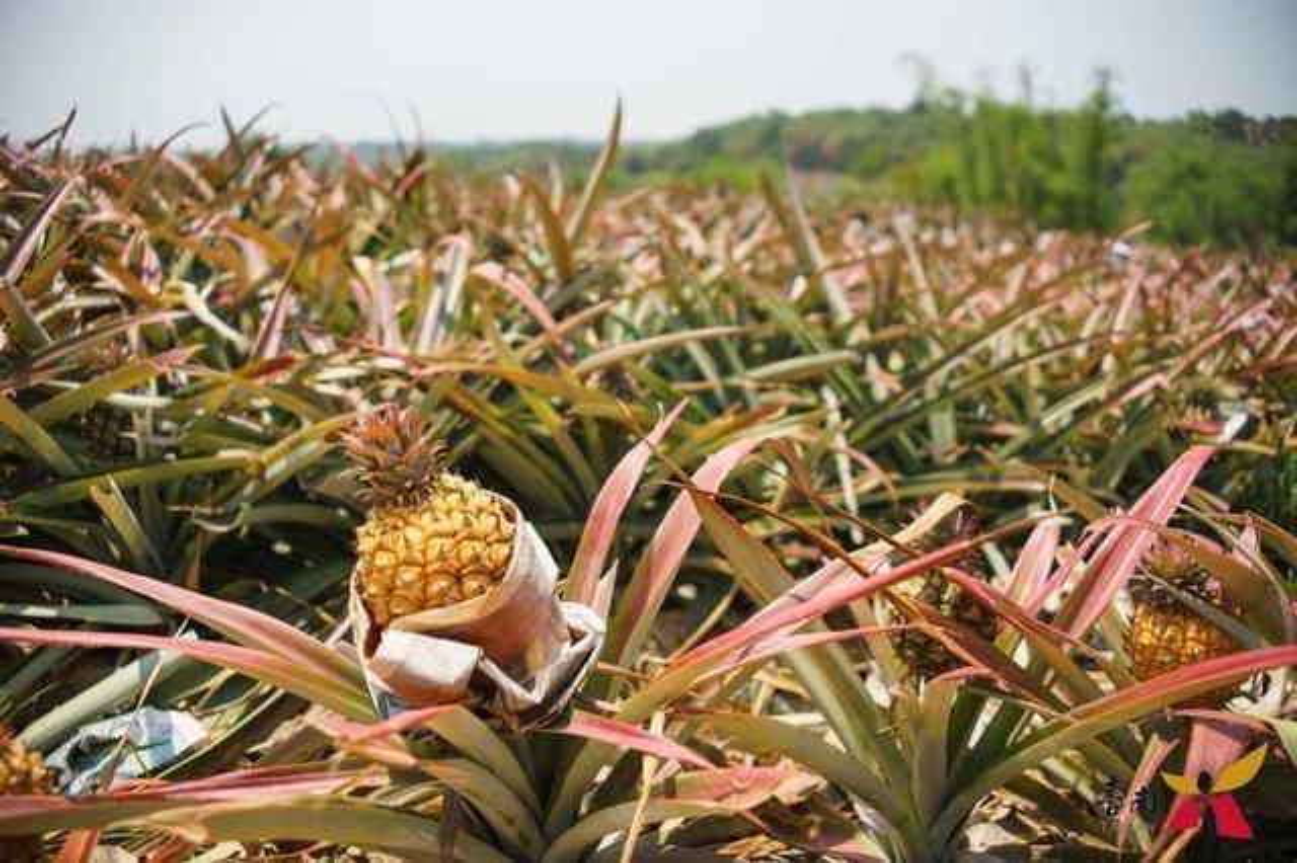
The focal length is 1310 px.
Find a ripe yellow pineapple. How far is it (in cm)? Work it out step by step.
Location: (422, 521)
Opposite edges: (377, 410), (452, 604)
Apparent size = √((452 − 377)² + (604 − 410)²) = 208 px
Physical size ≈ 17.2 cm
Distance from the camera = focal length × physical size ÷ apparent size = 1310 × 17.2 ÷ 208 = 108.3 cm
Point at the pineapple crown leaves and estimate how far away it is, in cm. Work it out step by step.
Location: (394, 456)
Opposite edges: (357, 418), (428, 493)
Apparent size = √((428 − 357)² + (493 − 418)²) = 103 px
Physical size ≈ 8.5 cm
Distance from the camera = focal length × physical size ÷ apparent size = 1310 × 8.5 ÷ 103 = 108.1 cm
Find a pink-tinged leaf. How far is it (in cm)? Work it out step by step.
Location: (819, 600)
Opposite edges: (677, 661), (969, 541)
Apparent size = √((969 − 677)² + (661 − 541)²) = 316 px
Physical size ≈ 26.5 cm
Distance from the camera = focal length × physical size ÷ apparent size = 1310 × 26.5 ÷ 316 = 109.9 cm
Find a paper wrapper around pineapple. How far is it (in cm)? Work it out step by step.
Location: (487, 647)
Opposite edges: (365, 669), (602, 624)
Apparent size = √((602 − 365)² + (669 − 624)²) = 241 px
Physical size ≈ 20.0 cm
Distance from the camera = focal length × physical size ÷ apparent size = 1310 × 20.0 ÷ 241 = 108.7 cm
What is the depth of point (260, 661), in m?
1.112
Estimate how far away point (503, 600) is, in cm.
105.3
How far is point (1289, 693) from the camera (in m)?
1.295
